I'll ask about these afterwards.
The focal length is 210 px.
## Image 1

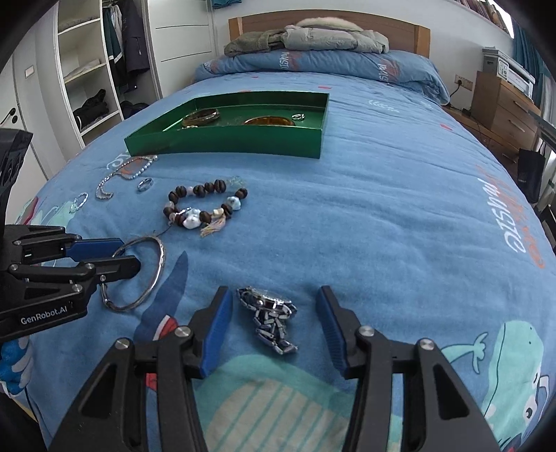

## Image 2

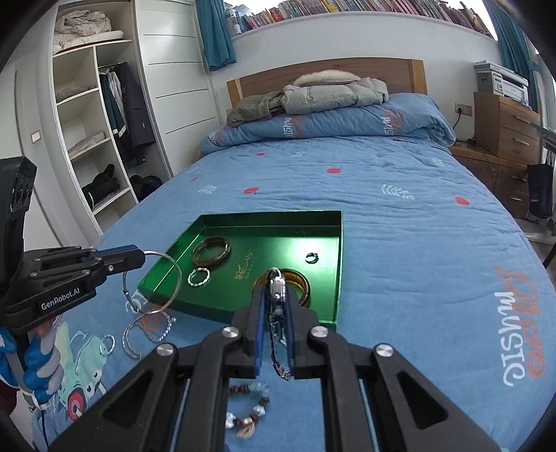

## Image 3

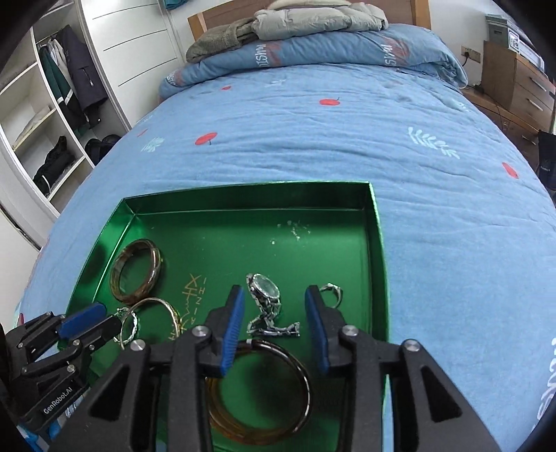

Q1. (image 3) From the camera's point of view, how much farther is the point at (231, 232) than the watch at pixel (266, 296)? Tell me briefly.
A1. It's 6 centimetres farther away.

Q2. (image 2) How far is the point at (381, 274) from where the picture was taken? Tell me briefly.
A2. The depth is 27 centimetres.

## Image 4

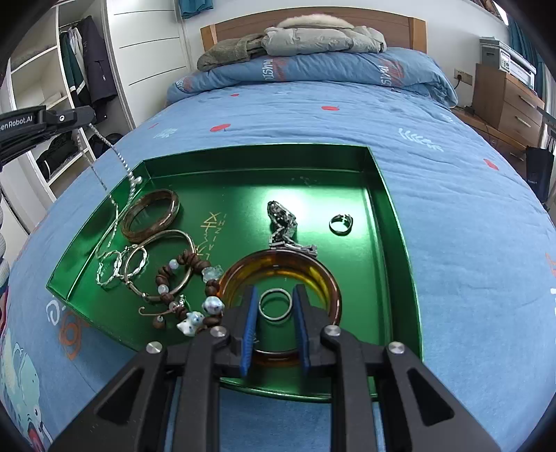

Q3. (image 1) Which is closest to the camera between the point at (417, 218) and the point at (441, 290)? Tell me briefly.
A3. The point at (441, 290).

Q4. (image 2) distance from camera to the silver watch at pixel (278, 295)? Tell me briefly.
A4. Estimated at 11 centimetres.

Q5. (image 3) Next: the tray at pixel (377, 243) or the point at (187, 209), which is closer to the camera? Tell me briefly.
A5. The tray at pixel (377, 243), by the look of it.

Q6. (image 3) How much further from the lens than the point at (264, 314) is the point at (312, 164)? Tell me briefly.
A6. It's 11 centimetres farther away.

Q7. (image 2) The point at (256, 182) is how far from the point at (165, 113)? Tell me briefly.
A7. approx 121 centimetres

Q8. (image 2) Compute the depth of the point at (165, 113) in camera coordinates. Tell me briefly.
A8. I'd estimate 124 centimetres.

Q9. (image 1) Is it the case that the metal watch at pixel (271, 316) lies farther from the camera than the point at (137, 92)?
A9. No

